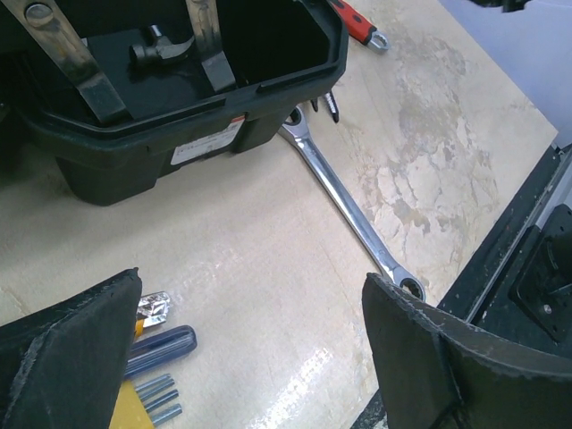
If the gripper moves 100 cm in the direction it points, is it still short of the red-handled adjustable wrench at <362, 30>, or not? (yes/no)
no
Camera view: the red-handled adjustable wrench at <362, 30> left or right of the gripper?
right
